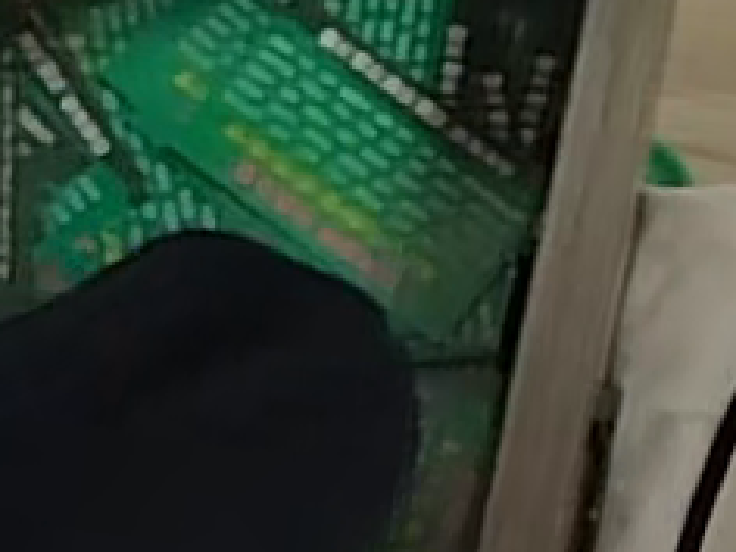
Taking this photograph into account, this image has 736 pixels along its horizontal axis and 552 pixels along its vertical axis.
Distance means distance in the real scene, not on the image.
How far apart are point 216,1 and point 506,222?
0.10 metres

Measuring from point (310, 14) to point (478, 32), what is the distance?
4.6 cm

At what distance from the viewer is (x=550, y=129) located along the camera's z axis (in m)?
0.52

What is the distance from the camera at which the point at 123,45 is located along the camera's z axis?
53.3cm

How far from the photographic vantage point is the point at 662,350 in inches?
19.68

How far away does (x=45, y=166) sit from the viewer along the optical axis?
526mm

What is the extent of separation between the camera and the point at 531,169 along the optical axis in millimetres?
510

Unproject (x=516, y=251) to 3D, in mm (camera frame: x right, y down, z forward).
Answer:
(38, -6, 501)

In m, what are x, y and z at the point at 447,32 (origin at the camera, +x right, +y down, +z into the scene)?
(0.022, -0.065, 0.524)

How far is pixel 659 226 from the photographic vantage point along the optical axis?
516 mm

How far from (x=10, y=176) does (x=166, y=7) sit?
62 millimetres

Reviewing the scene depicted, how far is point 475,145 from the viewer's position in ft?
1.69

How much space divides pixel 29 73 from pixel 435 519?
0.535ft

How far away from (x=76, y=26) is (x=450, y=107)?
10.6 centimetres

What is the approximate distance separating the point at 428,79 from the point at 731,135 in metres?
0.64

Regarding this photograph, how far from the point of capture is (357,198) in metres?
0.51

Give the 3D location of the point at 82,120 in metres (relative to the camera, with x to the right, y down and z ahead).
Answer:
(-0.076, -0.042, 0.529)

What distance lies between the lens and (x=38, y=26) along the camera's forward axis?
0.54 metres
